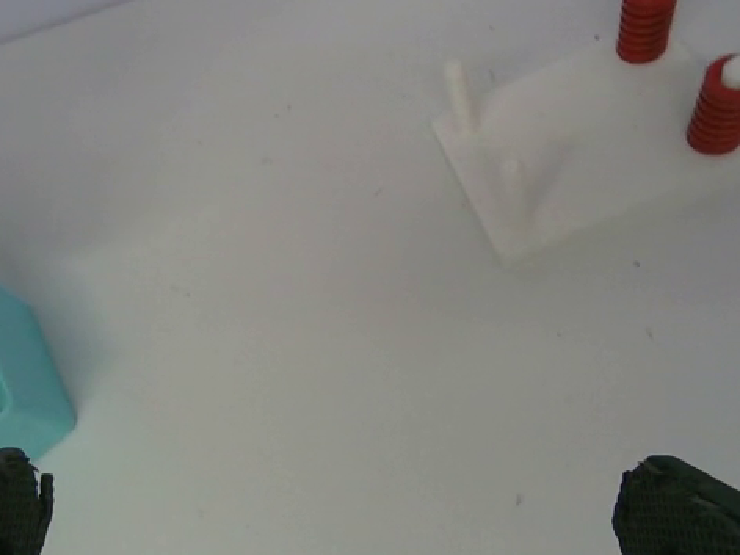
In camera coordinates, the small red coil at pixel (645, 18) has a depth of 35 cm.
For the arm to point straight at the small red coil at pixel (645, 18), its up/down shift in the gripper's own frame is 5 cm up.
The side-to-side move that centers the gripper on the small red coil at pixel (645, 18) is 19 cm right.
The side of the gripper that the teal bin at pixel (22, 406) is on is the left.
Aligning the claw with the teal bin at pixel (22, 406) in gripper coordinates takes 19 cm left and 18 cm down.
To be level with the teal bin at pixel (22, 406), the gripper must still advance 24 cm.
